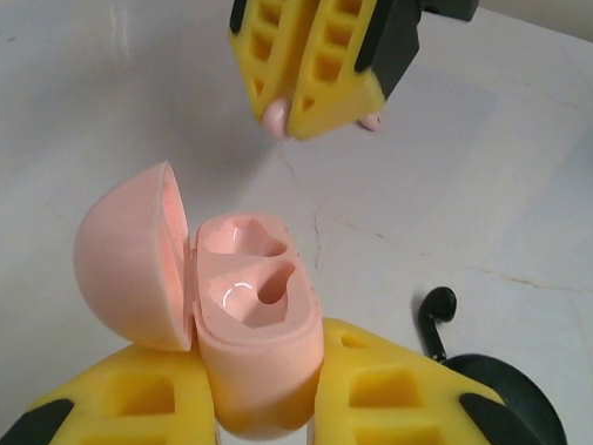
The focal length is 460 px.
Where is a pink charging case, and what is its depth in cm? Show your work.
Location: (238, 288)
Edge pixels: (104, 195), (317, 380)
Apparent size = √((317 - 104)² + (380 - 195)²) = 282 px
True size ≈ 4.4 cm
Depth = focal length × true size / apparent size = 460 × 4.4 / 282 = 7.2 cm
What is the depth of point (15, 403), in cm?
15.6
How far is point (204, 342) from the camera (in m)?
0.07
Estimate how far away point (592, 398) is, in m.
0.19
